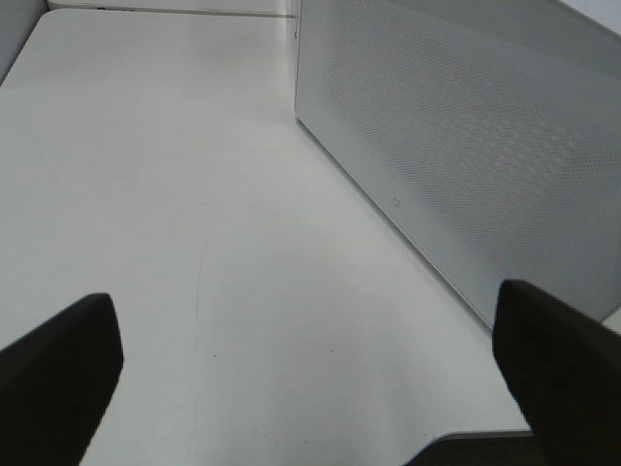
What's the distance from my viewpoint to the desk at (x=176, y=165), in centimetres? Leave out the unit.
49.4
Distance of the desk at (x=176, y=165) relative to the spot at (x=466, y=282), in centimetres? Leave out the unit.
30.3
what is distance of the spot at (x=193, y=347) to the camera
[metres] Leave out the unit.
0.372
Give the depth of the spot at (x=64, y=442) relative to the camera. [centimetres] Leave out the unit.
9.6
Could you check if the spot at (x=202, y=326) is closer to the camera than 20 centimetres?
No.
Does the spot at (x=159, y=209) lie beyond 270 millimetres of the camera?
Yes.
